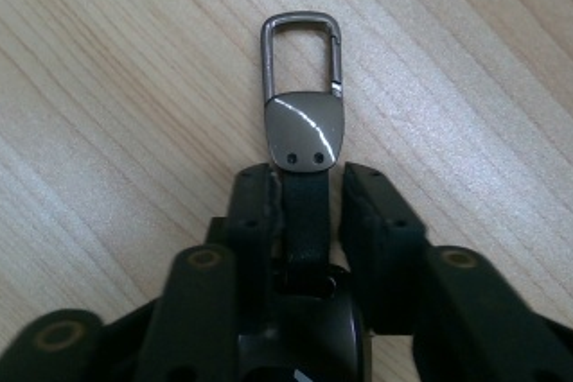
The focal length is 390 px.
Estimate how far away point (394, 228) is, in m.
0.07
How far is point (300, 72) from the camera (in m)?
0.11
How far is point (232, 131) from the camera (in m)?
0.11
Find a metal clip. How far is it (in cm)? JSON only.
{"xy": [302, 113], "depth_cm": 8.5}
